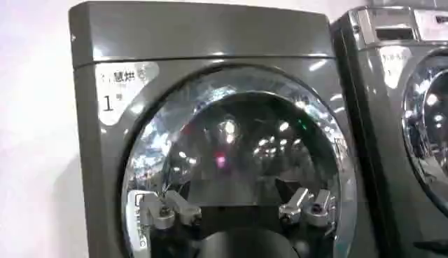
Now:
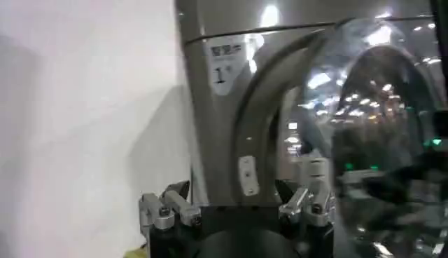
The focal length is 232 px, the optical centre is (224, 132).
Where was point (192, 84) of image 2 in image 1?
[80, 110]
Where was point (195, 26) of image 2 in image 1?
[88, 50]
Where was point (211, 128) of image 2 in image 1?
[94, 160]
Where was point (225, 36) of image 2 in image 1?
[119, 63]
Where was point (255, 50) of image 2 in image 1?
[149, 80]
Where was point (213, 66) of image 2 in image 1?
[103, 93]
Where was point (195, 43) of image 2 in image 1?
[86, 68]
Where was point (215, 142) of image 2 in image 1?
[98, 175]
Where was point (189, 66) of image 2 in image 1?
[78, 91]
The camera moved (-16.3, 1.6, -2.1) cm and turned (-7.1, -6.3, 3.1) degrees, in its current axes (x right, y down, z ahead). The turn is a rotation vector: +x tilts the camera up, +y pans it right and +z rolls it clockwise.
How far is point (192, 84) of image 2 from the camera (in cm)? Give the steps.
Match in image 1: (80, 110)
Lens distortion: small
With the camera's turn undone = (80, 110) rotated by (7.1, 6.3, -3.1) degrees = (109, 90)
Disparity in x = 109 - 192 = -83 px
Pixels from centre = 109 - 224 = -115 px
Depth = (focal length * move right - pixels from centre * move ahead) / disparity = (232 * (-16.3) - (-115) * (-2.1)) / (-83) = (-3781.6 - 241.5) / (-83) = -4023.1 / (-83) = 48.5 cm
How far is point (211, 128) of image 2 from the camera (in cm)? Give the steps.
Match in image 1: (94, 160)
Lens distortion: small
With the camera's turn undone = (94, 160) rotated by (7.1, 6.3, -3.1) degrees = (127, 136)
Disparity in x = 127 - 211 = -84 px
Pixels from centre = 127 - 224 = -97 px
Depth = (focal length * move right - pixels from centre * move ahead) / disparity = (232 * (-16.3) - (-97) * (-2.1)) / (-84) = (-3781.6 - 203.7) / (-84) = -3985.3 / (-84) = 47.4 cm
